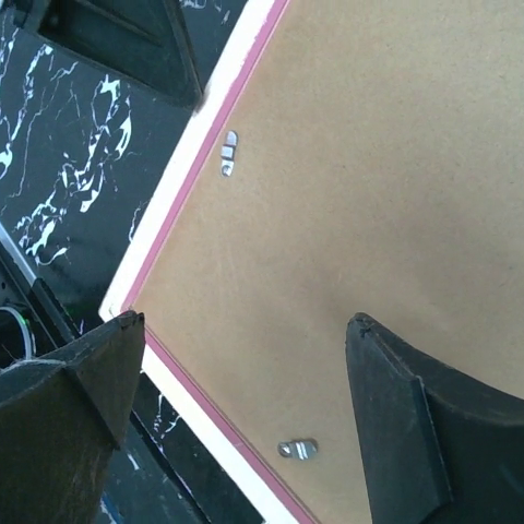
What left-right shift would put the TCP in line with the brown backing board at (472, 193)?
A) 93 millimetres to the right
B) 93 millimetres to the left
A
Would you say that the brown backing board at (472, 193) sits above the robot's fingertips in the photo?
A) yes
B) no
A
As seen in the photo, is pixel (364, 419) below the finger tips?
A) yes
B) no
A
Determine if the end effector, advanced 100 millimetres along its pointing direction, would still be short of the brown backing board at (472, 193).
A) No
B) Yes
A
